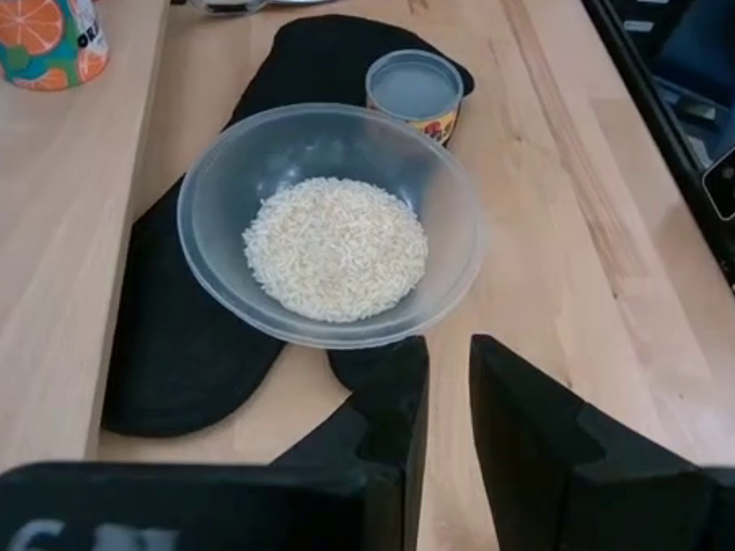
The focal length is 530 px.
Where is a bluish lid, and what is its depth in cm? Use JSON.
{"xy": [414, 83], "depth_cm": 35.9}
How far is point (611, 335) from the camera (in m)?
0.331
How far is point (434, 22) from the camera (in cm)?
48.5
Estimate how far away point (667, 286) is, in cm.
36.0
